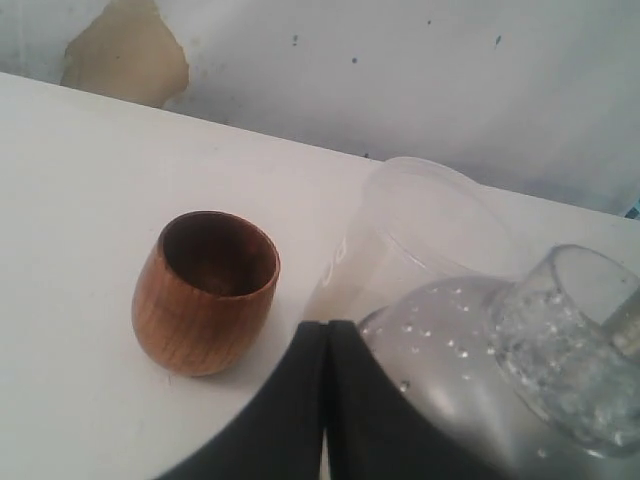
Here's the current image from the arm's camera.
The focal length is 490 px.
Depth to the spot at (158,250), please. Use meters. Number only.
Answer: 0.252
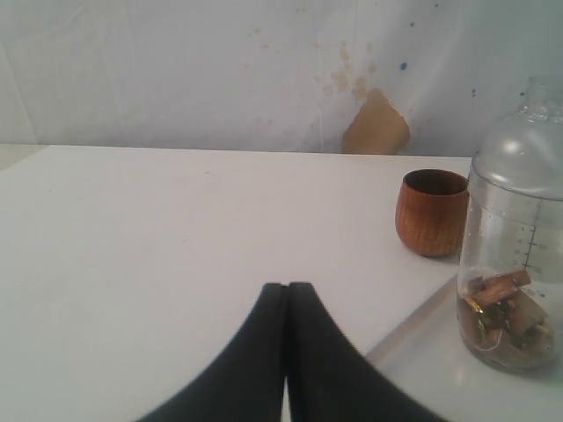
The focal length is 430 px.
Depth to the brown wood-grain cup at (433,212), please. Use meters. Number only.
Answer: 0.426
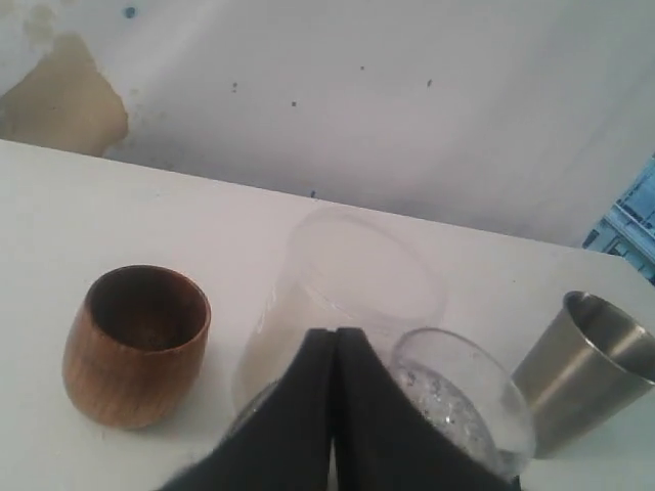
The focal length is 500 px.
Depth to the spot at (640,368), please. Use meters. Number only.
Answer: 0.384
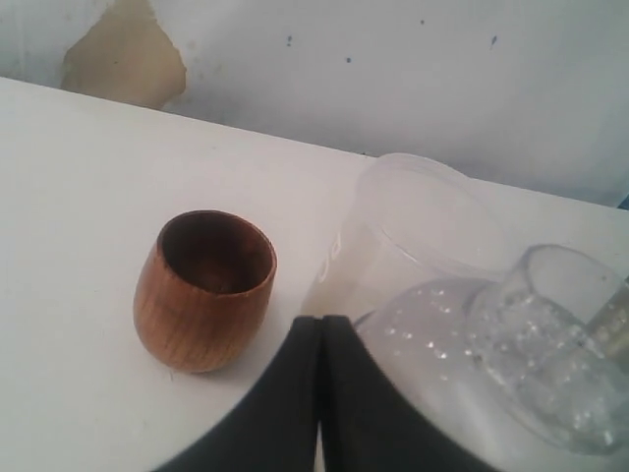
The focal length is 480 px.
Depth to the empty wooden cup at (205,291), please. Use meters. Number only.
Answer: 0.243
